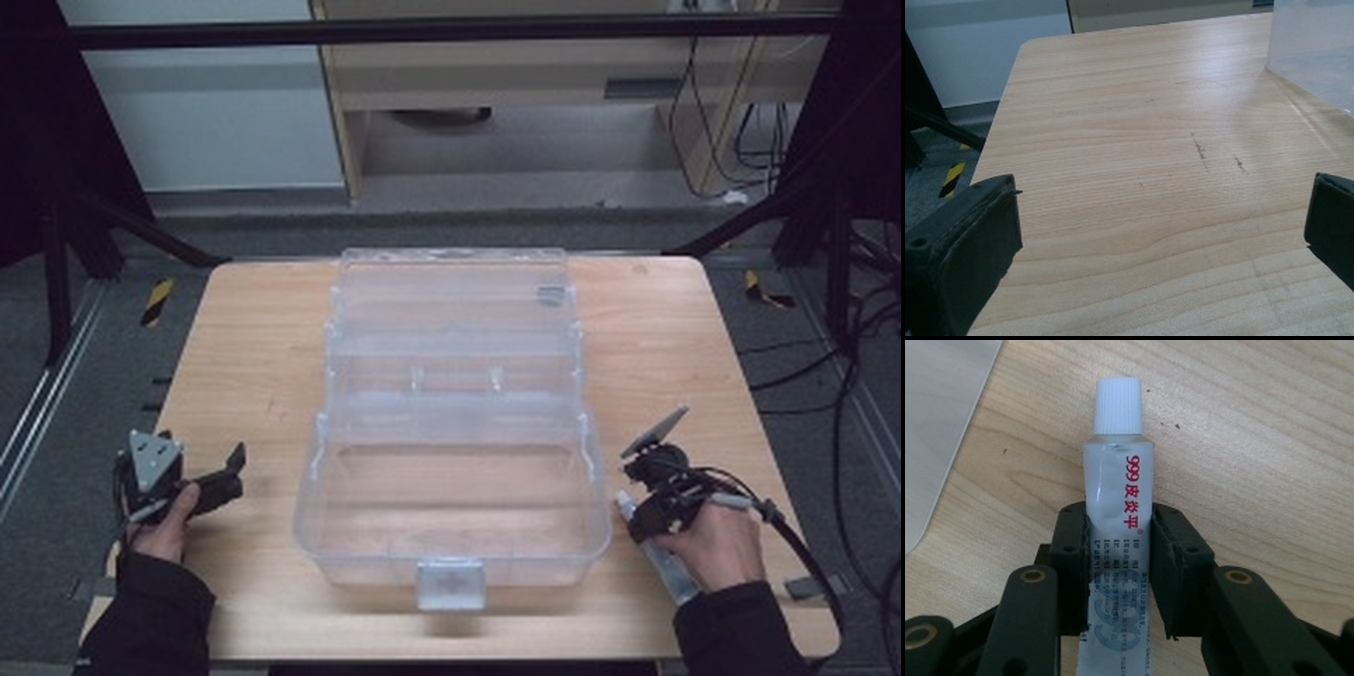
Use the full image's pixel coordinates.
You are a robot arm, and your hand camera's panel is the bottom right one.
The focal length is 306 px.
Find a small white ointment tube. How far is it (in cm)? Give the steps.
Location: (1117, 535)
Endpoints: (1089, 526), (1149, 526)
Size in pixels = 1149 - 1089 = 60 px
Actual size ~ 1.6 cm
Distance = focal length * actual size / size in pixels = 306 * 1.6 / 60 = 8.2 cm
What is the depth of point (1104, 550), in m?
0.08
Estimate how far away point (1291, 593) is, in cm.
11.1
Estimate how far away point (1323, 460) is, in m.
0.10
